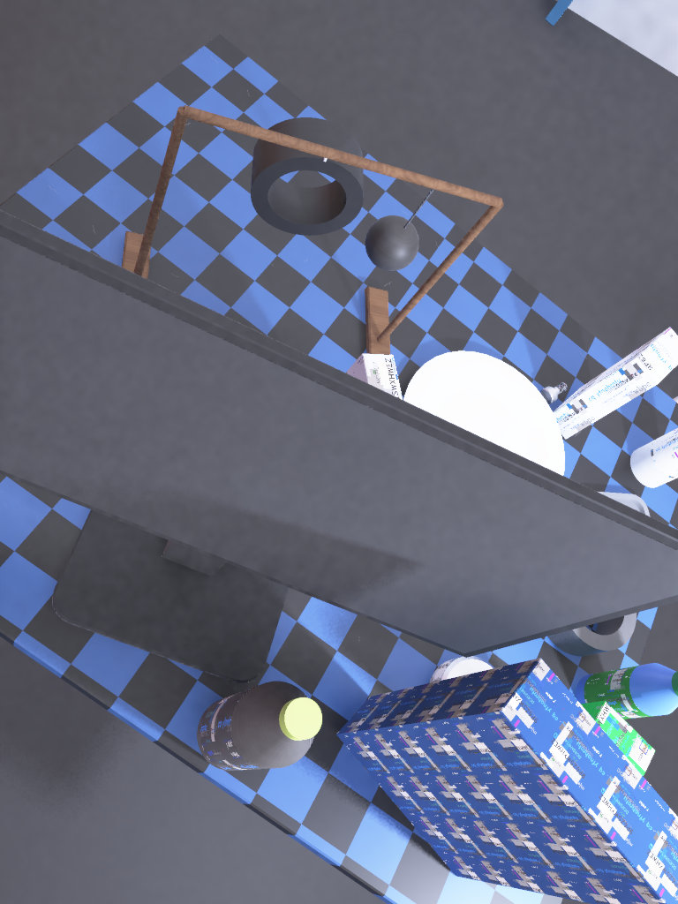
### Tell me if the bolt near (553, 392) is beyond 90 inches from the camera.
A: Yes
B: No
B

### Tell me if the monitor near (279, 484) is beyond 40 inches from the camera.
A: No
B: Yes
A

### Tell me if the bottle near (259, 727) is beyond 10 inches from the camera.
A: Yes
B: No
A

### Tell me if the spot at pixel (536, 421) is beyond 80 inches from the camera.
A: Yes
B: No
B

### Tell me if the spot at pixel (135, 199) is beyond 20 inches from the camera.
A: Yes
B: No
A

